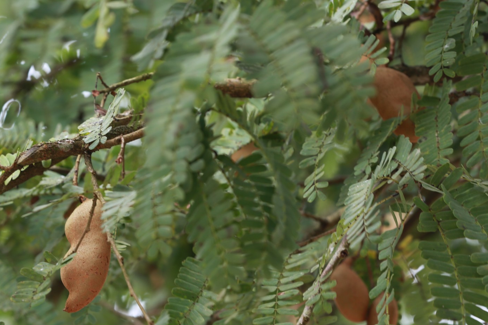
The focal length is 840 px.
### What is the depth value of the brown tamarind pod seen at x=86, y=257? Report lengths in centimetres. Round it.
approximately 58cm

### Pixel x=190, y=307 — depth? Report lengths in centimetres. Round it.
approximately 65cm

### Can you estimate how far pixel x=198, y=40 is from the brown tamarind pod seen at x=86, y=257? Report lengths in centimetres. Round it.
approximately 19cm

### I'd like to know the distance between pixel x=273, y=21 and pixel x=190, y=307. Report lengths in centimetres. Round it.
approximately 25cm

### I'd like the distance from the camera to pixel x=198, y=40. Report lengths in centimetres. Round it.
approximately 47cm

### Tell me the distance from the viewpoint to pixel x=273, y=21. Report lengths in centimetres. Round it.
approximately 48cm

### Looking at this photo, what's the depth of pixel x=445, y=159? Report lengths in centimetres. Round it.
approximately 62cm

